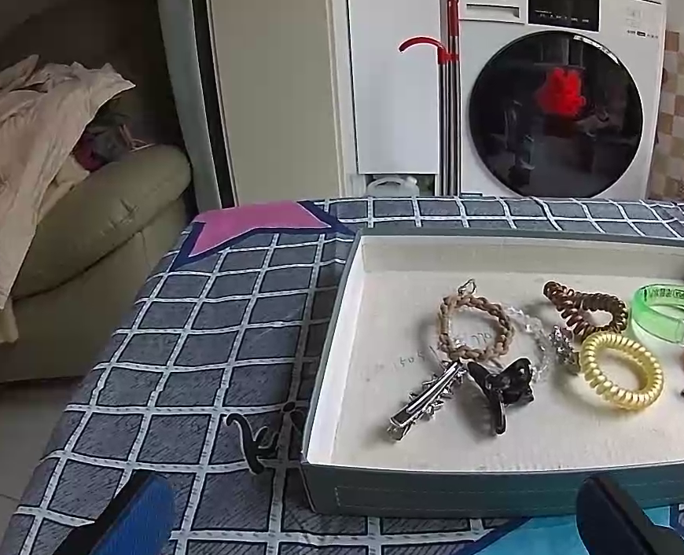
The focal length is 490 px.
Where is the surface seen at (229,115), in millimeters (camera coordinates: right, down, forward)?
(-252, -365, 1030)

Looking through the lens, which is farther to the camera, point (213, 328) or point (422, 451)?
point (213, 328)

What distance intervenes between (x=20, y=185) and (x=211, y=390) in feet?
2.667

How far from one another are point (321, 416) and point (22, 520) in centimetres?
17.1

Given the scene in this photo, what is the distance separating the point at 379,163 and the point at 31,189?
3.026 feet

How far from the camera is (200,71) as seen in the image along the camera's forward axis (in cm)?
98.8

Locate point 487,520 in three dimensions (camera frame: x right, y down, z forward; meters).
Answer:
(0.061, 0.101, 0.178)

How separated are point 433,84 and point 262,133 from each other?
1.630 feet

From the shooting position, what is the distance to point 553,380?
0.792 ft

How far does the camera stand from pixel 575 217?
1.407 feet

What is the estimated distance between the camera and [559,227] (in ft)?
1.359

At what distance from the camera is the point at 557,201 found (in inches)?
17.89

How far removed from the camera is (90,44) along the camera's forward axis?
1174mm

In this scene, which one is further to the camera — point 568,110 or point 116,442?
point 568,110

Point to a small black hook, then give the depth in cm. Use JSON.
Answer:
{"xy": [262, 441], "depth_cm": 22.7}

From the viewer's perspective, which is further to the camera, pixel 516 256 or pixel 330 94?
pixel 330 94

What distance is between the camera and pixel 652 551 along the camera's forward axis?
5.9cm

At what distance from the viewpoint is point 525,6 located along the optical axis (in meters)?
1.040
